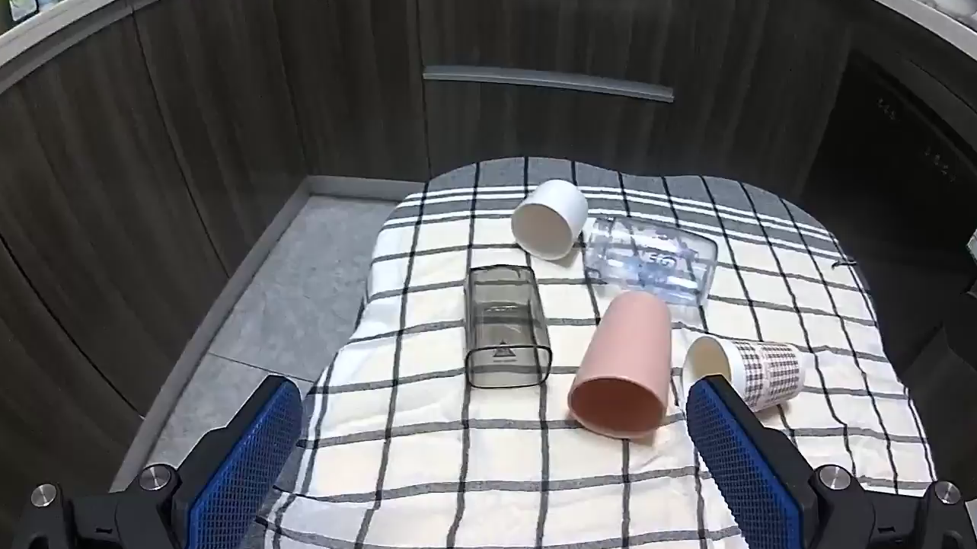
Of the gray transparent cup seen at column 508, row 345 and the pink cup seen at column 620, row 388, the gray transparent cup is less tall.
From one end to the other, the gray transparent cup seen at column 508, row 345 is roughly 10 cm.
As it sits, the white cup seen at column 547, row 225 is 6 cm tall.
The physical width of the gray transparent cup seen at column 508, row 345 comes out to 7 cm.
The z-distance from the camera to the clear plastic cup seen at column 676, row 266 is 41 cm.
